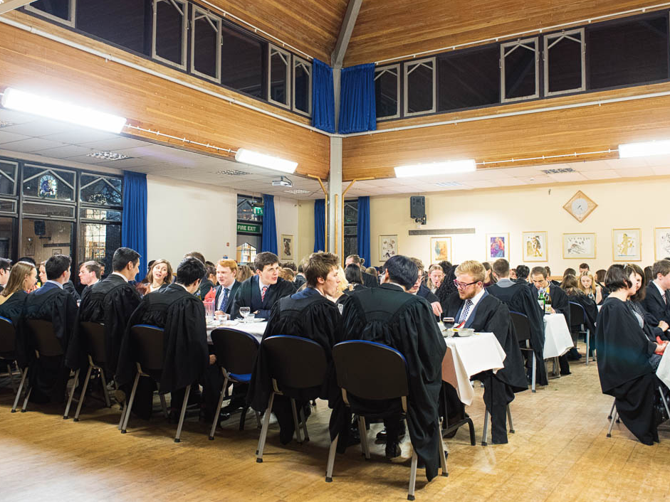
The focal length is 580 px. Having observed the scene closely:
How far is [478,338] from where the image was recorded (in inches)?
165

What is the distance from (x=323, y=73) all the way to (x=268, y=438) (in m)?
8.80

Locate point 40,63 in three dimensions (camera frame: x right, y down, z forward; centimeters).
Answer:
(-356, -227, 709)

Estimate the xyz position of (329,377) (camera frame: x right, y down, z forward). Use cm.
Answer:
(-4, 80, 365)

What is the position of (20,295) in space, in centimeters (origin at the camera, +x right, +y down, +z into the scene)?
(-298, 42, 554)

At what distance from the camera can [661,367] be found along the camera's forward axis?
4.23m

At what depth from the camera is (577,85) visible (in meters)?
10.7

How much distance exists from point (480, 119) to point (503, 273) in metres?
4.87

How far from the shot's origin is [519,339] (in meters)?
6.19

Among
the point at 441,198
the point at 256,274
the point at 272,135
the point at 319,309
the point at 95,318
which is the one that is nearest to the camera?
the point at 319,309

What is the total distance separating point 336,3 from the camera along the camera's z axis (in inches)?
437

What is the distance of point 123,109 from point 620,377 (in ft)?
22.7

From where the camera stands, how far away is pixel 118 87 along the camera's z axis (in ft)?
26.3

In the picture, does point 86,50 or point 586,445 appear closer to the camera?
point 586,445

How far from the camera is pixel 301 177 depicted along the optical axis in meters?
11.9

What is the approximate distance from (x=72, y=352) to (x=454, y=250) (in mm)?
9932

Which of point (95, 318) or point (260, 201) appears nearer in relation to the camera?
point (95, 318)

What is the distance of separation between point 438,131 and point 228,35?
4.19 m

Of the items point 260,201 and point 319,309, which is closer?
point 319,309

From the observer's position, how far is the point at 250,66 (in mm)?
11784

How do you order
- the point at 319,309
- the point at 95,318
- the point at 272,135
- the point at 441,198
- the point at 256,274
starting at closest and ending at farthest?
the point at 319,309, the point at 95,318, the point at 256,274, the point at 272,135, the point at 441,198

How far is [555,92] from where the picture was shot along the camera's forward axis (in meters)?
10.1

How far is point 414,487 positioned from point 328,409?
2106mm
